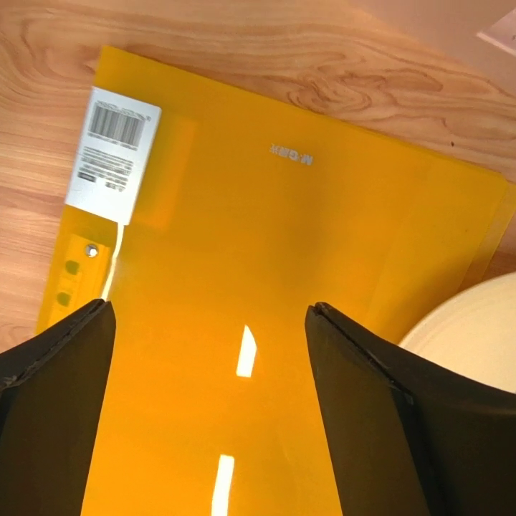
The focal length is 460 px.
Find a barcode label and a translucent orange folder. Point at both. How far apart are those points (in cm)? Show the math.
Barcode label: at (120, 120), depth ≈ 26.3 cm
Translucent orange folder: at (360, 226), depth ≈ 26.6 cm
Offset in the image plane ≈ 15.0 cm
Depth offset = 26.6 - 26.3 = 0.3 cm
Total distance = √(offset in the image plane² + depth offset²) = √(15.0² + 0.3²) = 15.0 cm
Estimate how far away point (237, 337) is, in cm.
29.0
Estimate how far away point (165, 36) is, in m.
0.27
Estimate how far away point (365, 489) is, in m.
0.09
